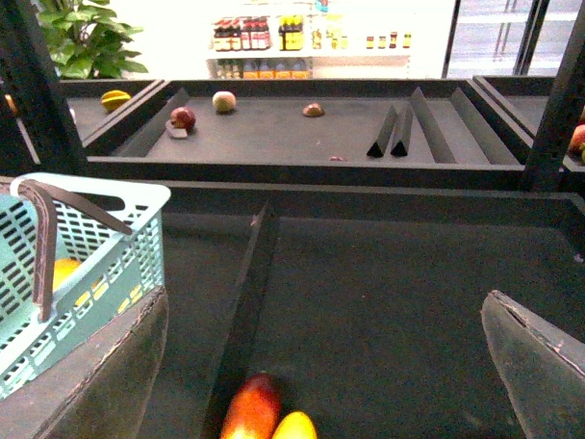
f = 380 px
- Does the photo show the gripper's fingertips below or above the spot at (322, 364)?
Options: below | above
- above
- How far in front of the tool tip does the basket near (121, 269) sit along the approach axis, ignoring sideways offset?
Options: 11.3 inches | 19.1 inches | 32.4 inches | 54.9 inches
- 11.3 inches
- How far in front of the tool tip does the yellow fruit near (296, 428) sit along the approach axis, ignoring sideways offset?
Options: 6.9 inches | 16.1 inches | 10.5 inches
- 6.9 inches
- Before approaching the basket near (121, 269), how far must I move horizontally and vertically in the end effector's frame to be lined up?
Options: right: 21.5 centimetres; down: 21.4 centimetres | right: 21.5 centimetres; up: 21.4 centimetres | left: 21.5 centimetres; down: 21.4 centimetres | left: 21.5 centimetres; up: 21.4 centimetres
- left: 21.5 centimetres; down: 21.4 centimetres
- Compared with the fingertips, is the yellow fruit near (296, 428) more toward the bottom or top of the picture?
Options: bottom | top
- bottom
